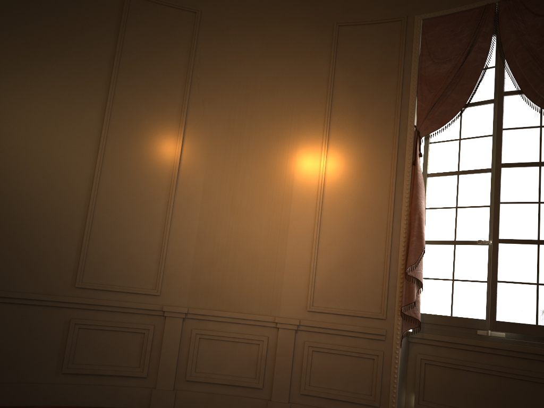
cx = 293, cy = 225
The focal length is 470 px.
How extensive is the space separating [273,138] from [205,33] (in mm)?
1270

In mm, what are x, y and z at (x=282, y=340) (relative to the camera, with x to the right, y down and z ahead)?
(-100, 1013, 4150)

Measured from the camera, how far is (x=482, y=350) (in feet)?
12.3

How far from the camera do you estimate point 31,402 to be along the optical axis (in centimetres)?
379

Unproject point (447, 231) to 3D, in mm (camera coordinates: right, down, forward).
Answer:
(1342, 53, 4110)

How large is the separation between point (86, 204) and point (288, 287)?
6.31ft

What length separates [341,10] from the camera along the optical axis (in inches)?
183

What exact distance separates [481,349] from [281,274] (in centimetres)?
177

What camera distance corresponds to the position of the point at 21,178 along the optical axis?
3.92m

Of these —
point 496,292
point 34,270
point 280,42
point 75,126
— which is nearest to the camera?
point 496,292

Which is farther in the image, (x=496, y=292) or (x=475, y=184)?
(x=475, y=184)

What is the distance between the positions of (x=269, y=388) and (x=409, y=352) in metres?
1.27

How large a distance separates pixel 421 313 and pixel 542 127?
1.81 m

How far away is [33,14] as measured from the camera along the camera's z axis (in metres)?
4.06

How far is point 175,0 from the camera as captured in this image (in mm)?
4621

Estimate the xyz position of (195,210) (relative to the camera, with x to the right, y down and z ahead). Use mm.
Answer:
(-917, -141, 4383)

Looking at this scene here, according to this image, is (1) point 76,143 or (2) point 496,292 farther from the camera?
(1) point 76,143

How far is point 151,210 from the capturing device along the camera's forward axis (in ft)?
14.2

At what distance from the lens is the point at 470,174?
408 cm

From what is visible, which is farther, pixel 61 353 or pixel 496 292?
pixel 61 353

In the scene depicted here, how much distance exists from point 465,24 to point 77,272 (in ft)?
13.1

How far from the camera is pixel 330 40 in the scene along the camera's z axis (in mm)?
4620

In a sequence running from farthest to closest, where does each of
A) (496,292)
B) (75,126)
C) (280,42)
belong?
1. (280,42)
2. (75,126)
3. (496,292)
